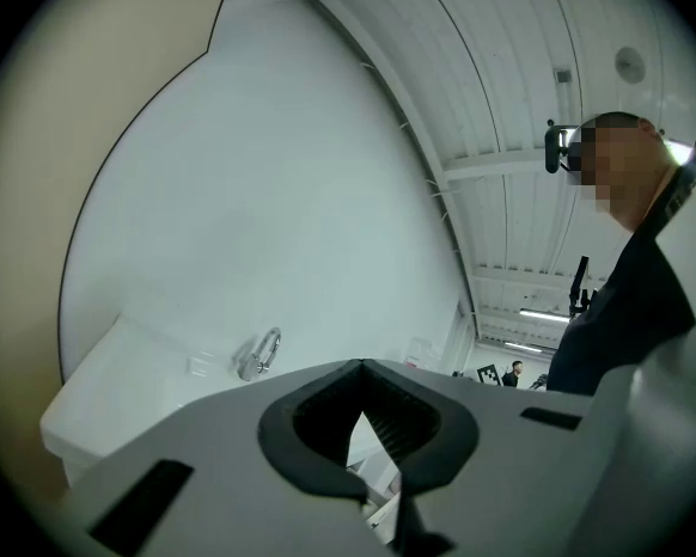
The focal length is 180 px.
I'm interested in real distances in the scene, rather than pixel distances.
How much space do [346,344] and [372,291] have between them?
1.308 ft

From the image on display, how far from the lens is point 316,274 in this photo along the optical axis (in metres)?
0.917

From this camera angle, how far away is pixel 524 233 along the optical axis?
1.636 meters

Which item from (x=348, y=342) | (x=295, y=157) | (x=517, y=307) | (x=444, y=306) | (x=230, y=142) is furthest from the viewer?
(x=517, y=307)

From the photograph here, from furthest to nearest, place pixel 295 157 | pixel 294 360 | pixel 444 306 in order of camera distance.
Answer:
1. pixel 444 306
2. pixel 294 360
3. pixel 295 157

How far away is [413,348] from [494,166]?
165.8 centimetres

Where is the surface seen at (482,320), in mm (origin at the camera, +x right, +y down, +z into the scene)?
(4076, 1328, 4631)

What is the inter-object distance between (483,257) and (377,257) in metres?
2.316

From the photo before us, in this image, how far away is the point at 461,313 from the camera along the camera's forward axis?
161.09 inches

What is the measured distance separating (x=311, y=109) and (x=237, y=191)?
2.029 feet

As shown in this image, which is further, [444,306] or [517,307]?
[517,307]

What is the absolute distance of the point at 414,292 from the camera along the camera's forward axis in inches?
65.53

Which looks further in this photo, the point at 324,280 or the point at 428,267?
the point at 428,267

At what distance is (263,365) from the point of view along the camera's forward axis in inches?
28.66

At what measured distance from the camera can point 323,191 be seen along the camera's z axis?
881mm

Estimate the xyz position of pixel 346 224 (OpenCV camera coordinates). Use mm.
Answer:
(-12, -311, 1008)

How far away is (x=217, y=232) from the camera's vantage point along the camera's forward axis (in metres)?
0.593

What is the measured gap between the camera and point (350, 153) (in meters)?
0.964

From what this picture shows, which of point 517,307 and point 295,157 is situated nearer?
point 295,157

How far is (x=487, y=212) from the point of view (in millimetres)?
1733

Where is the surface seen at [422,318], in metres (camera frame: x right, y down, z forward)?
(0.825, 0.450, 1.887)

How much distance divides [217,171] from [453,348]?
506.1 centimetres

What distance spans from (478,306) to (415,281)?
11.288 ft
